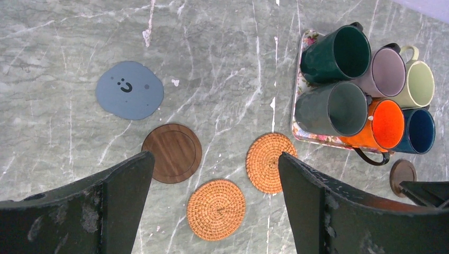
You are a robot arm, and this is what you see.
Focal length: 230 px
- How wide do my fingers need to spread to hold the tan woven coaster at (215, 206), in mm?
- About 99 mm, judging by the image.
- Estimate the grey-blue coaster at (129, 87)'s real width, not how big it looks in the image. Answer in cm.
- 8.3 cm or so.
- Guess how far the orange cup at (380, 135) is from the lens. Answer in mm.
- The orange cup at (380, 135) sits about 424 mm away.
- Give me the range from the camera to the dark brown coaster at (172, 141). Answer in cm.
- About 34.4 cm.
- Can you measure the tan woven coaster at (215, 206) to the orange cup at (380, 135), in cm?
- roughly 33.2 cm
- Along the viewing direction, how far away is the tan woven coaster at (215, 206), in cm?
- Somewhere near 36.9 cm.
